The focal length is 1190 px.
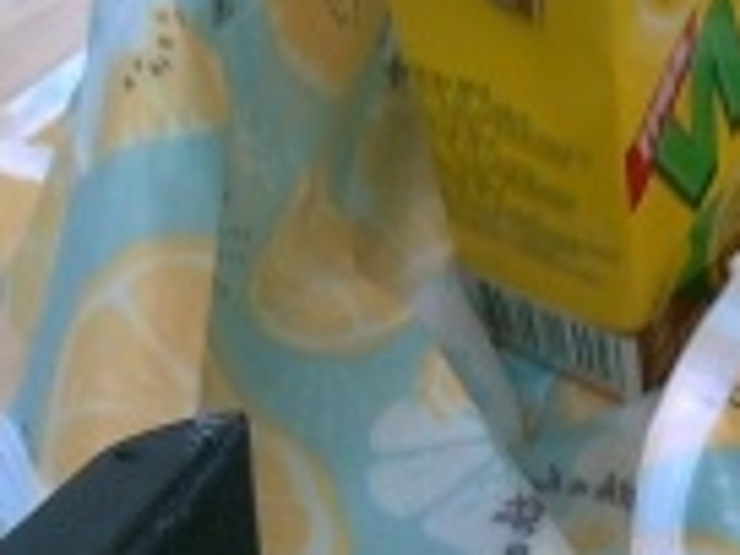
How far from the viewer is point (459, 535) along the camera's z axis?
7.41 inches

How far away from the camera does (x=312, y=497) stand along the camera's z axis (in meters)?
0.189

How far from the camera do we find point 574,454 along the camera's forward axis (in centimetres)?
21.1

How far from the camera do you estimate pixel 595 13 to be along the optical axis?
15.6 cm

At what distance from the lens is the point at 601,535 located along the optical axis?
0.199 m

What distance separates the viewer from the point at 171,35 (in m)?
0.181

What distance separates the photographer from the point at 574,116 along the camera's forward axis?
170 mm

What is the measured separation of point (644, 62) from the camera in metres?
0.166

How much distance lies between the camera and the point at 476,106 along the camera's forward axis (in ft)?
0.600
